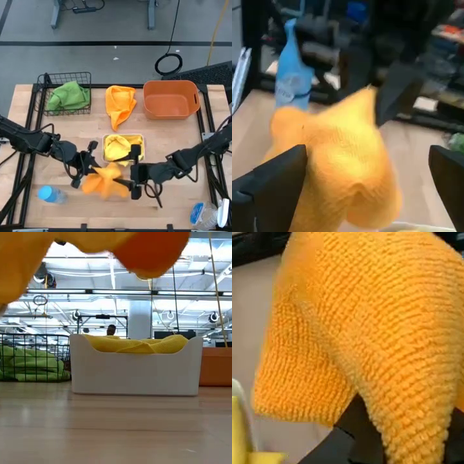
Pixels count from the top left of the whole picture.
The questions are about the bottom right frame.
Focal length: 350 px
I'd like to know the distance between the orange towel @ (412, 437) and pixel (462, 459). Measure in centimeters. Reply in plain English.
It's about 1.3 cm.
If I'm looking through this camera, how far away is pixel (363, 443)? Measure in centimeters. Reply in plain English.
Maybe 6.8 cm.
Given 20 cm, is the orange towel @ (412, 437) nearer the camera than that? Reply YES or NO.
YES
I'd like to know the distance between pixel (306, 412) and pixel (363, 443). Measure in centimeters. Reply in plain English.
It comes to 5.6 cm.
